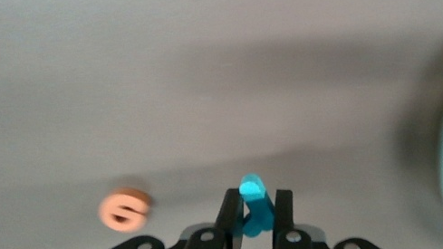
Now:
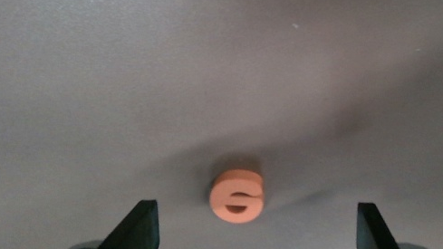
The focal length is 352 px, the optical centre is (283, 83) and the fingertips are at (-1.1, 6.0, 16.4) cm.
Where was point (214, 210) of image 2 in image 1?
[101, 216]
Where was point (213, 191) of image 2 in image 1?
[104, 200]
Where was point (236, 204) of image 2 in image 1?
[120, 214]
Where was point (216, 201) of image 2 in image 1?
[104, 209]
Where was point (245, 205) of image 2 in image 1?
[127, 217]
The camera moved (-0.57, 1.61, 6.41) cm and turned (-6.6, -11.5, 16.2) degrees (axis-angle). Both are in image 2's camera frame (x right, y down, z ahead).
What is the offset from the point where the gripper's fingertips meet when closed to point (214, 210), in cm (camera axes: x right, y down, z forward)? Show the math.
In image 1: (101, 216)
Lens distortion: small, but the parallax is too slight for a reliable depth
Depth ≈ 16.5 cm
Right of the camera = (x - centre x) × depth / focal length = (214 - 283) × 16.5 / 352 = -3.2 cm
Down from the camera = (y - centre y) × depth / focal length = (210 - 83) × 16.5 / 352 = 6.0 cm
Offset = (right, down, depth) - fingertips = (-3.2, 6.0, 16.5) - (-1.1, 6.0, 16.4) = (-2.1, 0.0, 0.1) cm
Between the fingers? maybe
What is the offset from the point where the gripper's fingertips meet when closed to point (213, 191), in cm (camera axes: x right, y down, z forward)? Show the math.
In image 1: (104, 200)
Lens distortion: small, but the parallax is too slight for a reliable depth
Depth ≈ 16.3 cm
Right of the camera = (x - centre x) × depth / focal length = (213 - 283) × 16.3 / 352 = -3.2 cm
Down from the camera = (y - centre y) × depth / focal length = (191 - 83) × 16.3 / 352 = 5.0 cm
Offset = (right, down, depth) - fingertips = (-3.2, 5.0, 16.3) - (-1.1, 6.0, 16.4) = (-2.1, -1.0, -0.1) cm
Between the fingers? maybe
